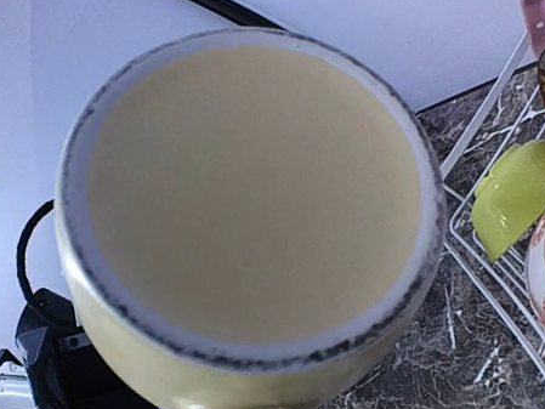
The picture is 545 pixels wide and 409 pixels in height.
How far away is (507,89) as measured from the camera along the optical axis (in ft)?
1.68

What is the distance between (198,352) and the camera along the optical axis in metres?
0.04

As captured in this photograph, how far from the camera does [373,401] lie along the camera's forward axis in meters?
0.45

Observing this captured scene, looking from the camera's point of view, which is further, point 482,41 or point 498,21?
point 482,41

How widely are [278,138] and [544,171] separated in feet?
0.90

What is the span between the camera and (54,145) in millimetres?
687

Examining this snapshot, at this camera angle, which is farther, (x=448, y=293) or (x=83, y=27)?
(x=83, y=27)

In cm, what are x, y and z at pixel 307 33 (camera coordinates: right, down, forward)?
(7.3, -33.0, 75.9)

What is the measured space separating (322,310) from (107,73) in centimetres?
78.5

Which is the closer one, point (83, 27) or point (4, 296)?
point (4, 296)

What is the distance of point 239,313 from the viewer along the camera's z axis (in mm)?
46

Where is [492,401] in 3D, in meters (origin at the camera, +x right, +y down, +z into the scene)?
(0.196, 0.166, 0.302)

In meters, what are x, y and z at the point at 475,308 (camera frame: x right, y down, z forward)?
(0.212, 0.104, 0.389)

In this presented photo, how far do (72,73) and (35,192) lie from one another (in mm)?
237

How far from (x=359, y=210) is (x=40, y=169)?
76.5 cm

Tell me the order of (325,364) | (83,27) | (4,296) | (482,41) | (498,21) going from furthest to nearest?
1. (83,27)
2. (4,296)
3. (482,41)
4. (498,21)
5. (325,364)

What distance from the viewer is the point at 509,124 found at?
47.8 centimetres

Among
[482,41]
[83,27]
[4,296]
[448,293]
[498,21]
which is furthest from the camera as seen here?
[83,27]

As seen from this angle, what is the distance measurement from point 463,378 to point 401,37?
522 mm

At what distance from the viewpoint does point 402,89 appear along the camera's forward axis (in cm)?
77.5

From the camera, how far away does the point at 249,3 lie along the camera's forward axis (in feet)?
2.44

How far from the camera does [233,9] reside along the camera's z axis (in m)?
0.76

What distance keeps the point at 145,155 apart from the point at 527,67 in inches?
23.86
